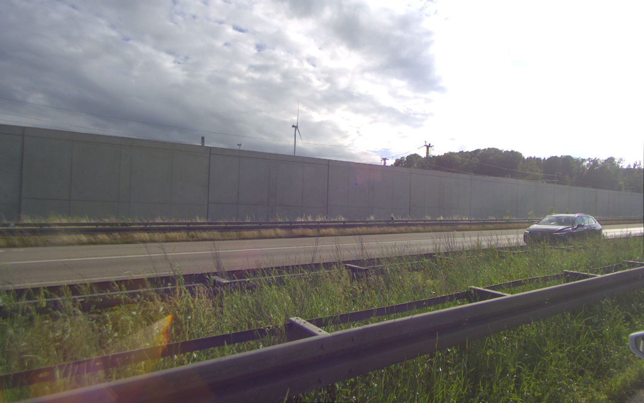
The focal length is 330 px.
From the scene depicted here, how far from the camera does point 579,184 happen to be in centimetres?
5484

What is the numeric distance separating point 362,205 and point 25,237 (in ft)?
76.8

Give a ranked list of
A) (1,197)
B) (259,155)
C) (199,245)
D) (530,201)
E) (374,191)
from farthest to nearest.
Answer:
(530,201) > (374,191) > (259,155) > (1,197) > (199,245)

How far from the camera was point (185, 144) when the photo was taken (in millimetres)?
22678

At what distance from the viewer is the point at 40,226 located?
46.1ft

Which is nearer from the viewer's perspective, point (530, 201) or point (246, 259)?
point (246, 259)

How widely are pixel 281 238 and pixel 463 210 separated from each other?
28741 millimetres

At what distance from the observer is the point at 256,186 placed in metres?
25.3

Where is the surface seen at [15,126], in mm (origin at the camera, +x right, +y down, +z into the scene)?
(-16959, -4085, 18111)

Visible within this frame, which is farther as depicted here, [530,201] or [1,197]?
[530,201]

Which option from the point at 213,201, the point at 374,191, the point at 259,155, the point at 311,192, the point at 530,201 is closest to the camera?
the point at 213,201

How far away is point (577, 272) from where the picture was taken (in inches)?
170

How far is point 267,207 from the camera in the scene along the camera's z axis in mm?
25901

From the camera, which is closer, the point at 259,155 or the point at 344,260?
the point at 344,260

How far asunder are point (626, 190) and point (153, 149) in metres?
82.9

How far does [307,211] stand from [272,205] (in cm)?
316

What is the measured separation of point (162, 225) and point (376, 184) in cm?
2029

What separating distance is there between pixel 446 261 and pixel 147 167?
2138cm

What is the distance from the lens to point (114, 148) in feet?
67.4

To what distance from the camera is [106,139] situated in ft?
66.6

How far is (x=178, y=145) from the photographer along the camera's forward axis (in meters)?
22.5

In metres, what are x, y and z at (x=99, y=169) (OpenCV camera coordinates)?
(-13.73, -2.04, 20.13)

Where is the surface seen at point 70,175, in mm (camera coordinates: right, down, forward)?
(-14907, -1627, 19379)
